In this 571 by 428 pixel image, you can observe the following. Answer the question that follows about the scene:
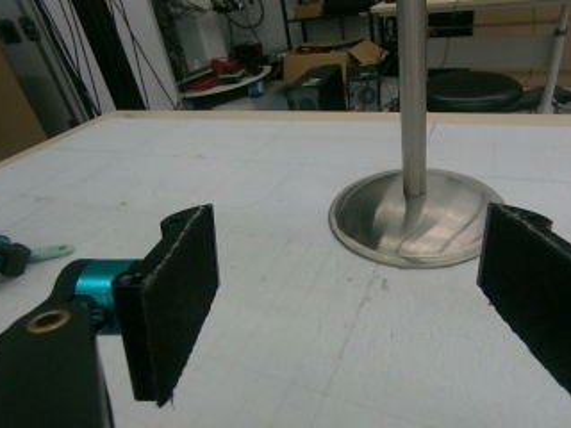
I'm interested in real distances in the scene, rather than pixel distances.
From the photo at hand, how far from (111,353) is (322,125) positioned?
0.386 m

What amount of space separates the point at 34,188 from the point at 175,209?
0.791 feet

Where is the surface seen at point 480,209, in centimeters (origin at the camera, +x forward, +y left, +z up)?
(30.0, -15.6, 0.4)

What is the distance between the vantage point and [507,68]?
70.19 inches

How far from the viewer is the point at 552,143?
1.265 feet

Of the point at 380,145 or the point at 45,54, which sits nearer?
the point at 380,145

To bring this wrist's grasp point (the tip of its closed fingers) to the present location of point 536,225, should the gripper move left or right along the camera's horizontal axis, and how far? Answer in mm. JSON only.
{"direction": "right", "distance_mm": 38}

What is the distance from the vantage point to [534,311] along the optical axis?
0.255 feet

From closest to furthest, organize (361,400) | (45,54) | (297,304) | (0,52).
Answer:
(361,400)
(297,304)
(0,52)
(45,54)

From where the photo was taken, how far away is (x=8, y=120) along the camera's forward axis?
1.861 m

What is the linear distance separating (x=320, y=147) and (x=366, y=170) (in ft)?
0.291

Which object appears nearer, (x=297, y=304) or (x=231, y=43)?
(x=297, y=304)

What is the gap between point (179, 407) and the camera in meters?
0.216

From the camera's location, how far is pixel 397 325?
0.769ft

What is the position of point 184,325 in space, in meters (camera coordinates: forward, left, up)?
(0.084, 0.021, -0.024)

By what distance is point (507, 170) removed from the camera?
358mm

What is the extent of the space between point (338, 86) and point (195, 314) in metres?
2.039

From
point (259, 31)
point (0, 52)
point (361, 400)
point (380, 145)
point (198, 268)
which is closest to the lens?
point (198, 268)

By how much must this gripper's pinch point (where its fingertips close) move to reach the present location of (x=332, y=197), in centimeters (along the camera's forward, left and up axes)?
(26.0, -3.0, 2.3)

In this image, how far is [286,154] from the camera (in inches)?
18.65

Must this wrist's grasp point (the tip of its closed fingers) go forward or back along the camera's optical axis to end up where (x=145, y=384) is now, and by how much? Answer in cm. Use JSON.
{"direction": "back", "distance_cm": 3.9}

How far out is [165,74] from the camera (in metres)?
2.609

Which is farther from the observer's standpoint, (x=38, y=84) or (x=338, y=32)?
(x=338, y=32)

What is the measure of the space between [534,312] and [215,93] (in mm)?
3245

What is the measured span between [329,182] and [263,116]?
25.7cm

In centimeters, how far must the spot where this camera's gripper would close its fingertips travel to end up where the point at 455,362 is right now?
14.4

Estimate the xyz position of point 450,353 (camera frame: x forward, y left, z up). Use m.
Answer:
(0.211, -0.092, -0.078)
